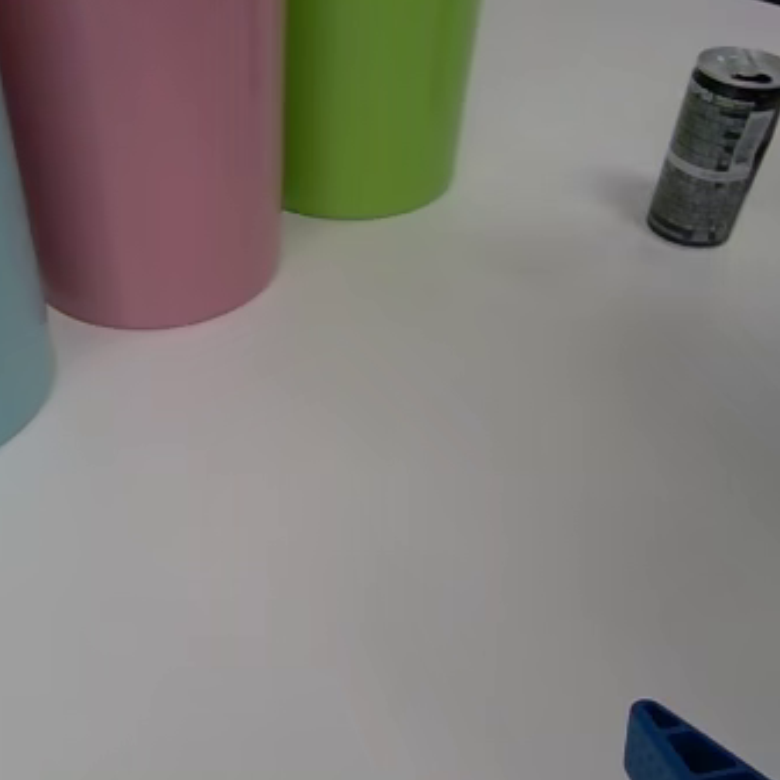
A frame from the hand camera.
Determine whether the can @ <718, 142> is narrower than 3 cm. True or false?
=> false
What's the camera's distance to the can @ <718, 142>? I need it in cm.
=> 50.1 cm, roughly.
